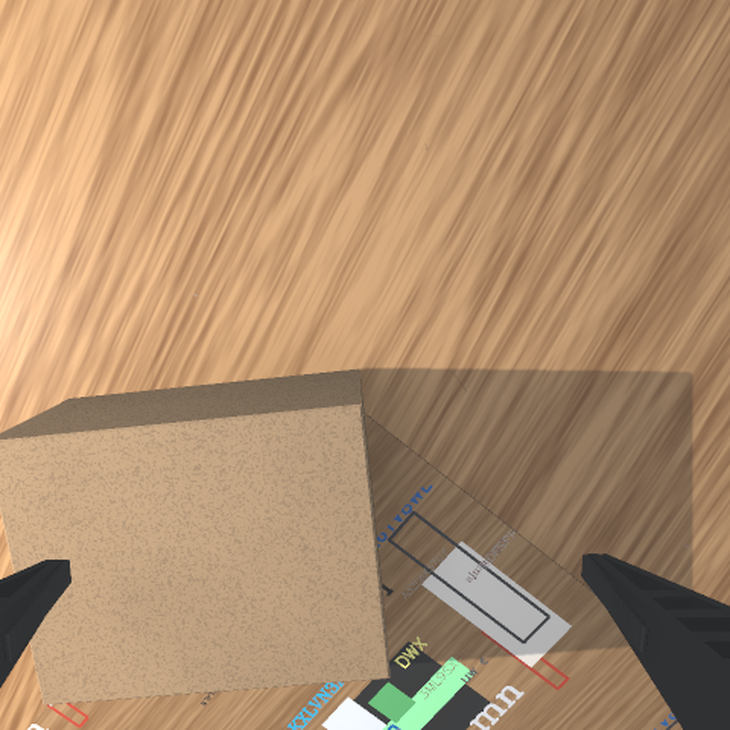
How much approach distance remains between the fingertips and the point at (409,22)? Use centimetres. Digits only.
Answer:
14.3
Relative to the gripper, where exactly is the point at (193,66): left/right, above/below, ahead/behind? Use centimetres.
Answer:
5.1 left, 12.8 up and 14.6 forward
Lining up with the point at (409,22) — what's the left/right and up/down move for the gripper? Use centimetres.
Answer:
3.2 right and 14.3 up
Looking at the image, is the box seen at (199,537) situated on the gripper's left or right?
Answer:
left
